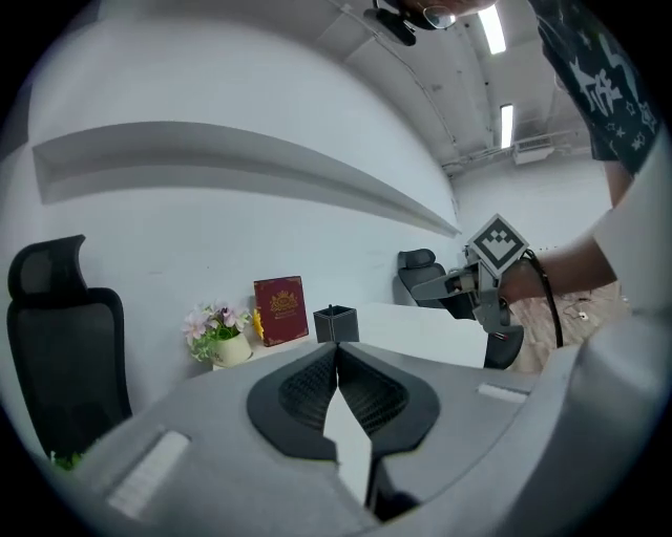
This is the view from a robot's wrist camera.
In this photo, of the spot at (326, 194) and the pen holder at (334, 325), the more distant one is the spot at (326, 194).
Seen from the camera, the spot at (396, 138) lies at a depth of one hundred twenty-three centimetres.
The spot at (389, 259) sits one hundred fourteen centimetres from the camera.
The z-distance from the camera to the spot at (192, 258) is forty-one centimetres.
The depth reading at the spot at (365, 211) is one hundred centimetres.
